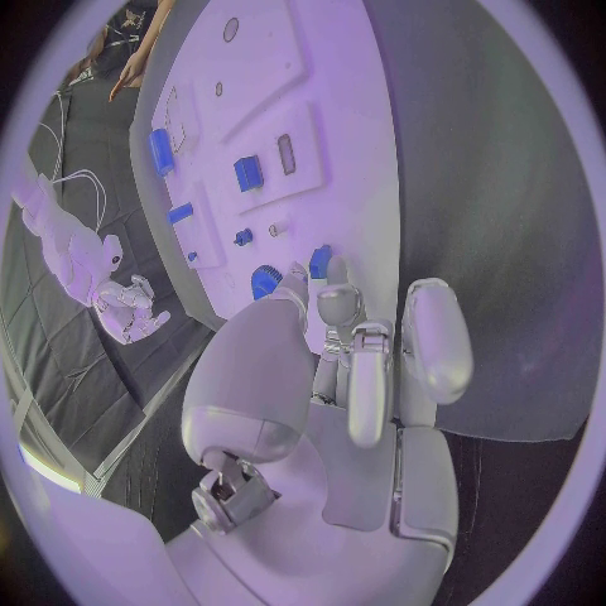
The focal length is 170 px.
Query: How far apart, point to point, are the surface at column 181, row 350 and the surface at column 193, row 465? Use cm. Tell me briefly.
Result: Around 83.2 cm, point to point.
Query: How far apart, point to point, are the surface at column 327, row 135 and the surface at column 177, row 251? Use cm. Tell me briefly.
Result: Around 46.8 cm, point to point.
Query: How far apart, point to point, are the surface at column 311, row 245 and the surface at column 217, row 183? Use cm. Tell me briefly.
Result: Around 13.9 cm, point to point.
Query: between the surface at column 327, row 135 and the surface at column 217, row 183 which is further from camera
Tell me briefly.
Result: That would be the surface at column 217, row 183.
